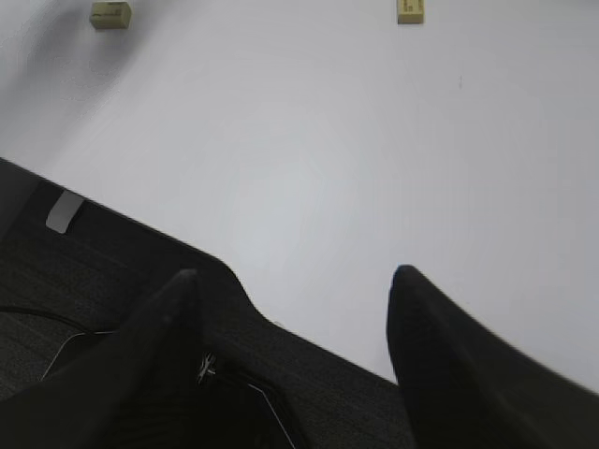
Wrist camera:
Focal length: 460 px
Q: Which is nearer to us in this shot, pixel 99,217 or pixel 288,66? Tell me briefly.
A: Pixel 288,66, by the look of it.
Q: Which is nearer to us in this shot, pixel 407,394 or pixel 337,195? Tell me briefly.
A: Pixel 407,394, by the look of it.
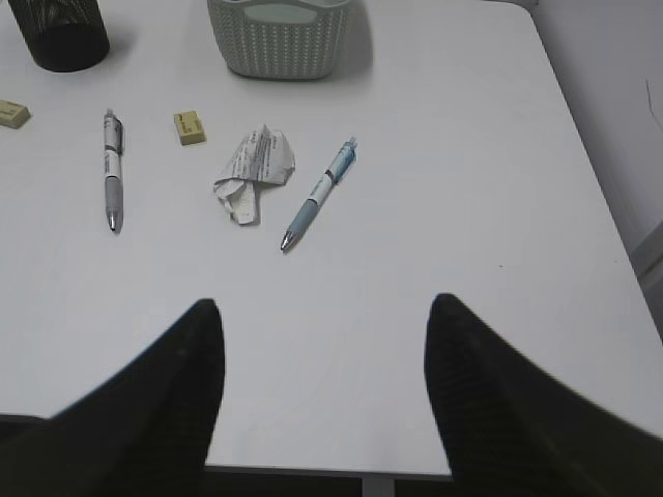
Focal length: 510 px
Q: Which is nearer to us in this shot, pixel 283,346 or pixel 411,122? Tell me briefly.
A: Pixel 283,346, by the look of it.
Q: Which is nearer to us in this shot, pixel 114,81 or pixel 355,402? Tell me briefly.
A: Pixel 355,402, by the look of it.
